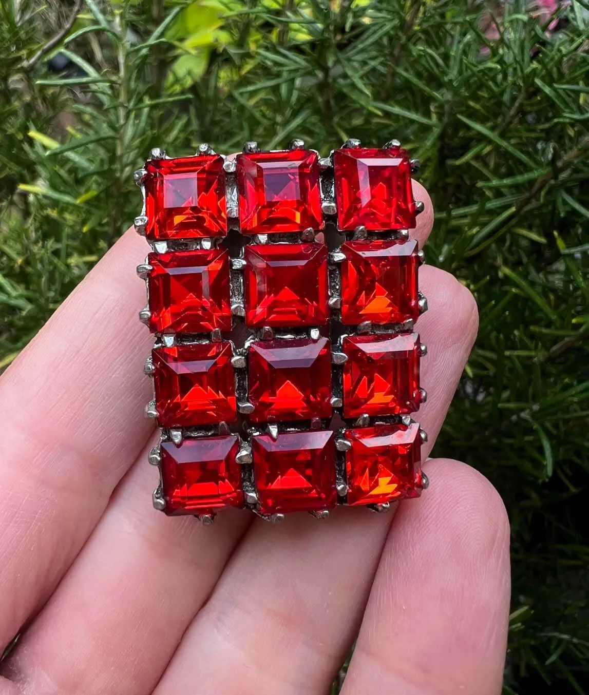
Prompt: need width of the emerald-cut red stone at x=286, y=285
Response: 1cm

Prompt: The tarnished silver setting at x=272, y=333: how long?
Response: 5cm

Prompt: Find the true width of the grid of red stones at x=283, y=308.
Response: 3cm

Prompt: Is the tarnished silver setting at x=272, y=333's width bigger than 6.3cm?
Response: no

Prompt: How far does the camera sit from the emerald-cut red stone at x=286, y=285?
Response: 12cm

